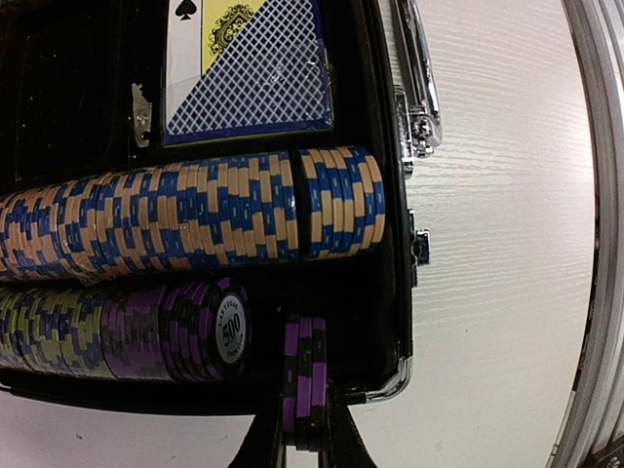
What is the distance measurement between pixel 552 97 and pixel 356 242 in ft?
0.542

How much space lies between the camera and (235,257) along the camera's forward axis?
10.5cm

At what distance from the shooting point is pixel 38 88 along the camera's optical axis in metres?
0.127

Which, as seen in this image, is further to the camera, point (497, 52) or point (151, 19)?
point (497, 52)

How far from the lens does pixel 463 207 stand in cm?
15.1

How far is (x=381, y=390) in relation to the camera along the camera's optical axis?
0.379 feet

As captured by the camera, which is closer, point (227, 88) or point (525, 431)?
point (227, 88)

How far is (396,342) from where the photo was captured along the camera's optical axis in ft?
0.374

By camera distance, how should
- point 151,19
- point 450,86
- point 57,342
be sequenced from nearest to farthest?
point 57,342, point 151,19, point 450,86

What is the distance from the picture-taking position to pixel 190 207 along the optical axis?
97 millimetres

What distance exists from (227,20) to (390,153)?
0.083m

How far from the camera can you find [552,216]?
0.155 m

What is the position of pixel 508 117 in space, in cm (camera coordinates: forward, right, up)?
(15.0, 11.2, 6.0)

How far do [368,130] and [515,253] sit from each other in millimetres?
114

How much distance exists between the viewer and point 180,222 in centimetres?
9.7

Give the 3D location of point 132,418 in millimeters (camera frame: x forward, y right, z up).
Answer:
(148, -95, -106)

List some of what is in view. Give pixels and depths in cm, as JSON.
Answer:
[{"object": "blue-backed deck", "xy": [249, 78], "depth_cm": 11.5}]

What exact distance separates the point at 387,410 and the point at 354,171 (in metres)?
0.130
